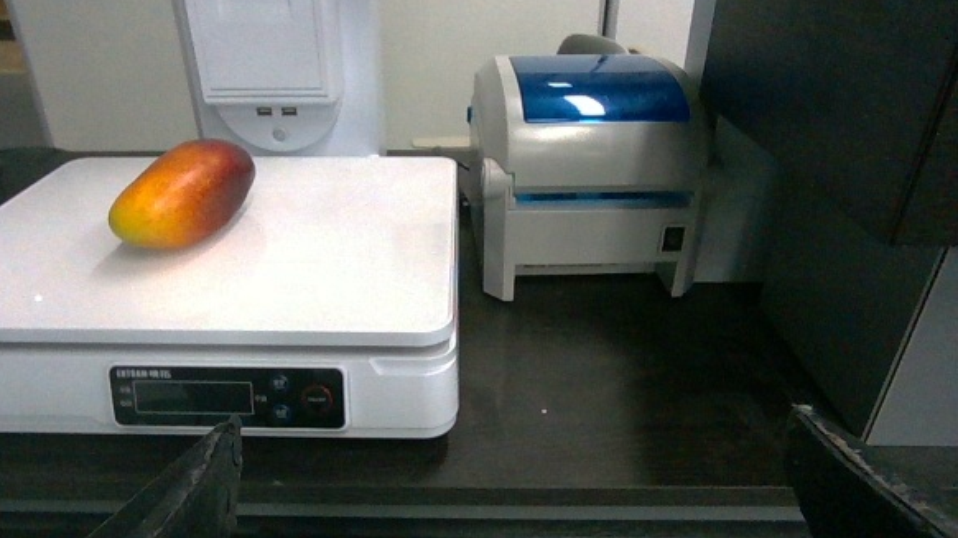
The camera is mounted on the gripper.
How far left/right must the TCP travel to sit in line with the mango? Tell me briefly.
=> Best guess: 17.8 cm left.
Where along the depth axis is the mango, counting from the camera? Tell me briefly.
=> 41.7 cm, roughly.
